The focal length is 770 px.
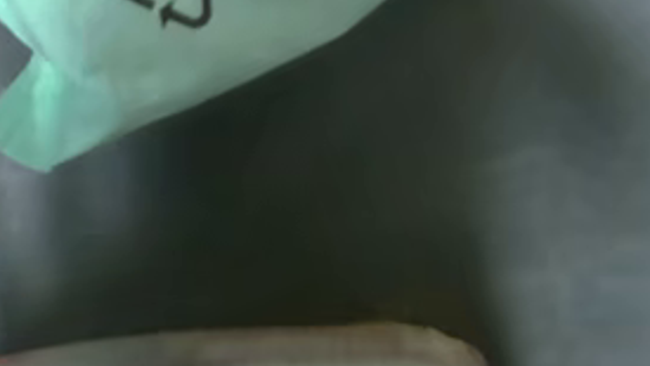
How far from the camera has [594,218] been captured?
9.4 centimetres

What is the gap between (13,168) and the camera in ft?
0.288

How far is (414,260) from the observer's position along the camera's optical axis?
0.312ft

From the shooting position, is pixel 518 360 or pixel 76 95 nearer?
pixel 76 95

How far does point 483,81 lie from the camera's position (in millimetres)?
88

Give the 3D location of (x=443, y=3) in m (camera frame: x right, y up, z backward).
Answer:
(0.012, 0.019, -0.085)

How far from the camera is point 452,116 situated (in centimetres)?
8.9

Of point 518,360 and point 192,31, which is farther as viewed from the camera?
point 518,360

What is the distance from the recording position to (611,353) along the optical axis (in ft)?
0.330

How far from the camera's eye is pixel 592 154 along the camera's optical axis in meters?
0.092

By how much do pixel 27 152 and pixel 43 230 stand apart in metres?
0.011

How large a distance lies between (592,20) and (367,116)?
2.4 centimetres

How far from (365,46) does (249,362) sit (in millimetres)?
37

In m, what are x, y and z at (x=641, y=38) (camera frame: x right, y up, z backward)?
(0.032, 0.015, -0.087)

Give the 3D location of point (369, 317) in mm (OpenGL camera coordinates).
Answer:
(5, -17, -97)

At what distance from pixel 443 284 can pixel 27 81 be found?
5.4cm

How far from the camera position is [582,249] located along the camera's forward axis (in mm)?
96

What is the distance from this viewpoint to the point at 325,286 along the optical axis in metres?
0.096
